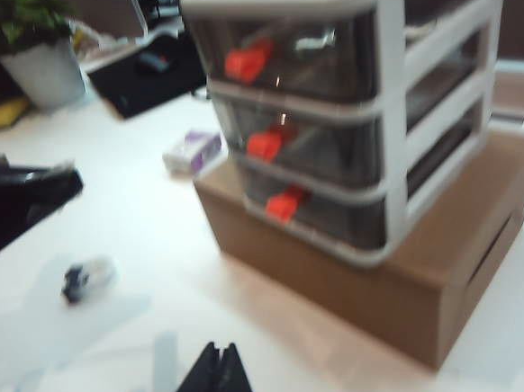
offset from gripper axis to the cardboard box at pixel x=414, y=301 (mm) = 106 to the right, then 113 down
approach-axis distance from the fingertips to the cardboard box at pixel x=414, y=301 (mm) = 132
